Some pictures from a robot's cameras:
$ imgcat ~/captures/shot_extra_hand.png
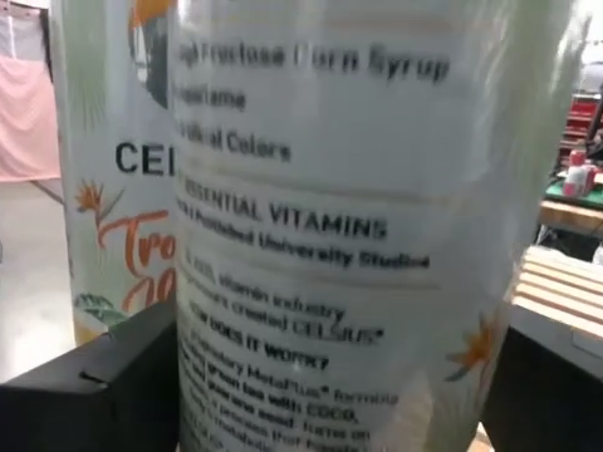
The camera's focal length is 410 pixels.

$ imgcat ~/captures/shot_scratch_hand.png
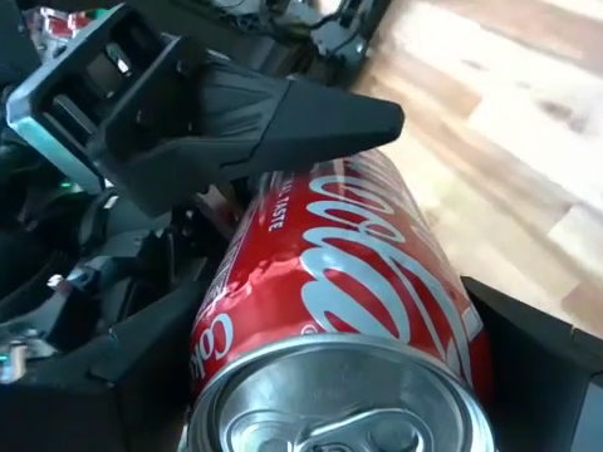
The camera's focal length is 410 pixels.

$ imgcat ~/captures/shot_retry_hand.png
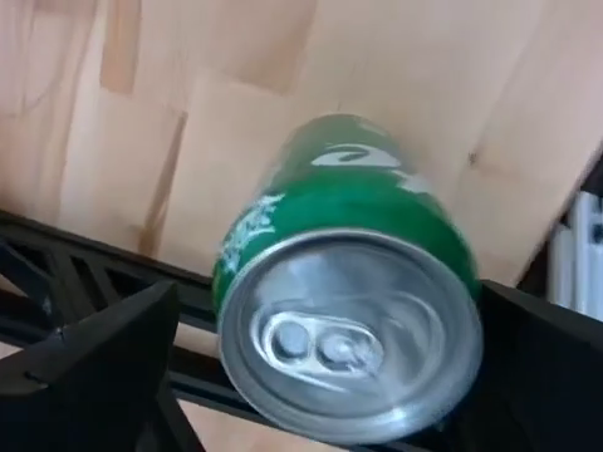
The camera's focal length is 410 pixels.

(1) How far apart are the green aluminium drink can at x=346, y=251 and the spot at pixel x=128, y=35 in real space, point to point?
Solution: Approximately 159 mm.
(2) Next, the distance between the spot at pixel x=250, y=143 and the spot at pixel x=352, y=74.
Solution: Approximately 56 mm.
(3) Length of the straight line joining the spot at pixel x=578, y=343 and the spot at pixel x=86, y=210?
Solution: Approximately 216 mm.
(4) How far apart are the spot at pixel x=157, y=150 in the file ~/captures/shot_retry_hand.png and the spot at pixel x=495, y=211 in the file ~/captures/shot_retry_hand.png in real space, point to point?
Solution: Approximately 169 mm.
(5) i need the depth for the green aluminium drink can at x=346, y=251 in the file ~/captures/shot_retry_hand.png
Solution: Approximately 79 mm.
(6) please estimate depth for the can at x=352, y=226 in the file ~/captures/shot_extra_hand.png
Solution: Approximately 52 mm.
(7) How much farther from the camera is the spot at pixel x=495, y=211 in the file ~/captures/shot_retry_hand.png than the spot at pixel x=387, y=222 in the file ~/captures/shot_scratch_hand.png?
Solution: 111 mm.
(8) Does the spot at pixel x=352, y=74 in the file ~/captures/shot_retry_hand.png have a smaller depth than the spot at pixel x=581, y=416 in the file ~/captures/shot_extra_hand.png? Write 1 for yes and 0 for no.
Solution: 0
